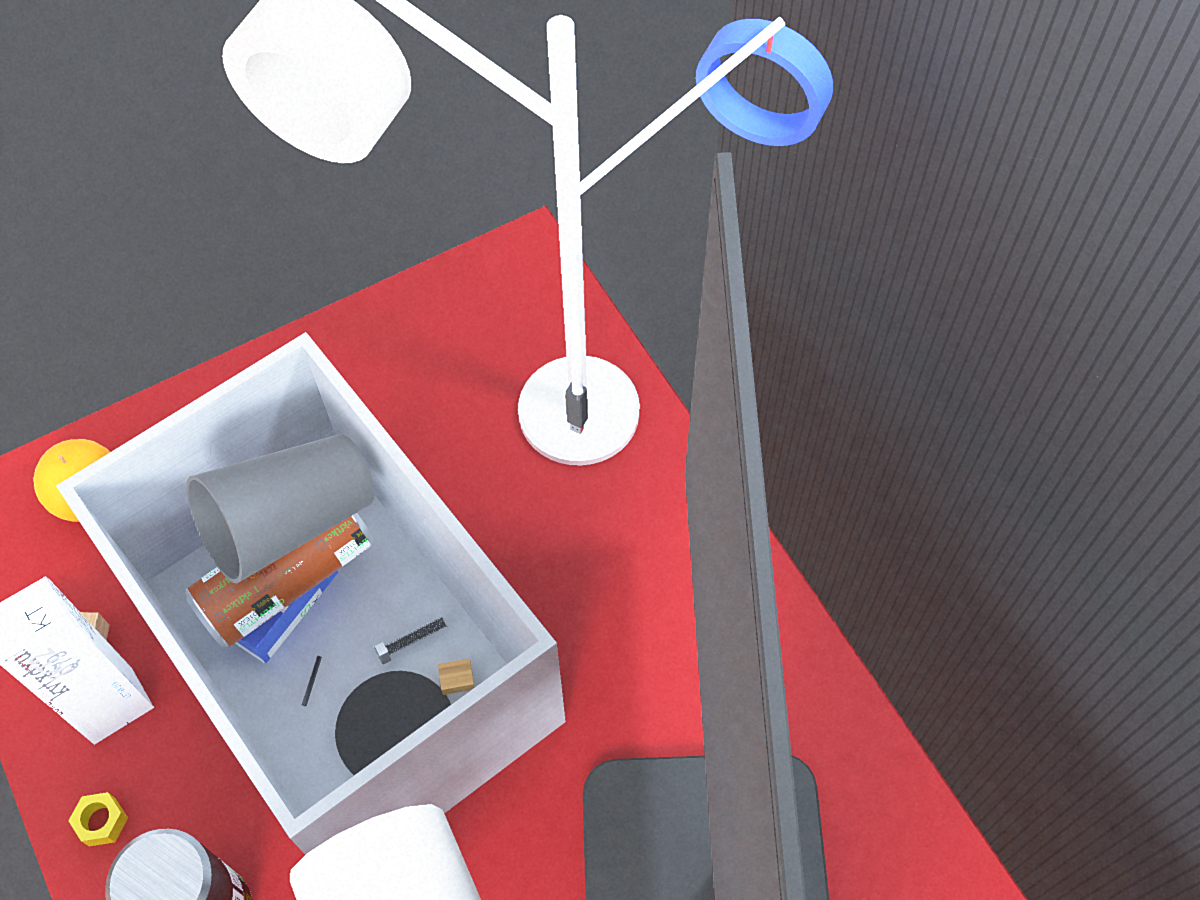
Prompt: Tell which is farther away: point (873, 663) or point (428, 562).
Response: It would be point (873, 663).

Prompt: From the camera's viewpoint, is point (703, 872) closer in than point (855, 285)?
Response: yes

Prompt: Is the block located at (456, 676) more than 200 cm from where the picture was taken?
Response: no

